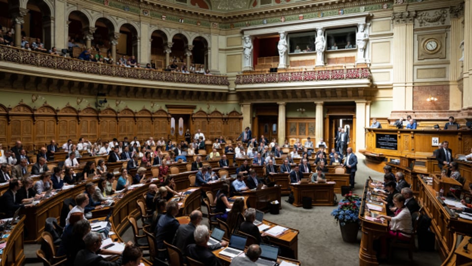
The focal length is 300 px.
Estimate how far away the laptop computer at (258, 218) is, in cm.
607.8
